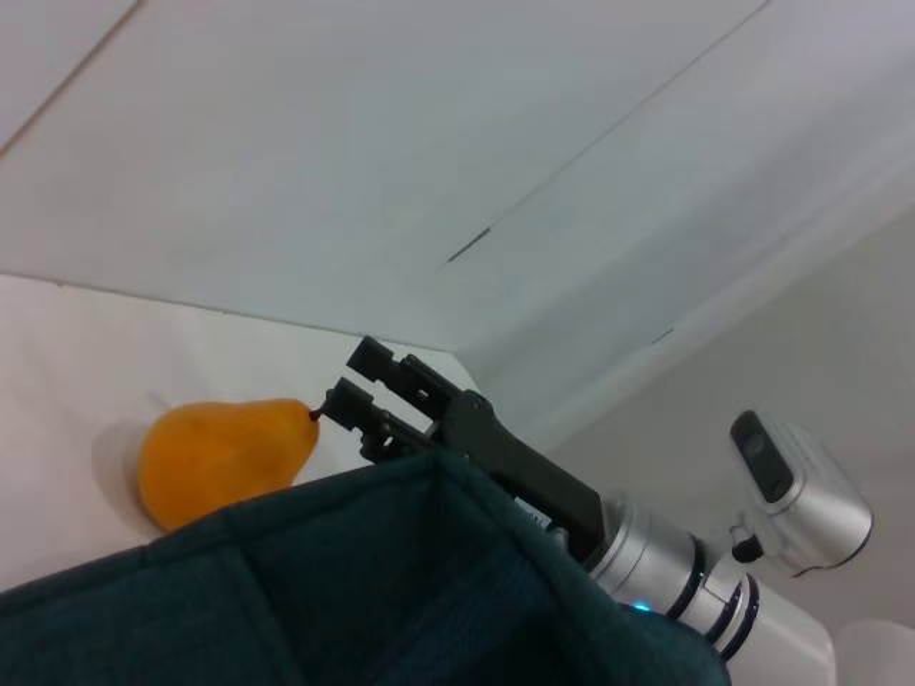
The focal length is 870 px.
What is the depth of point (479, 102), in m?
0.509
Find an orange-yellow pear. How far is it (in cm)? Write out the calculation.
Pixel: (226, 458)
Opposite edges: (138, 483), (310, 417)
Size in pixels = √((310 - 138)² + (483 - 417)²) = 184 px
Actual size ≈ 8.2 cm
Depth = focal length × actual size / size in pixels = 870 × 8.2 / 184 = 38.8 cm
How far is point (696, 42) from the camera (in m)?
0.579
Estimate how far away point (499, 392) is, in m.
1.122
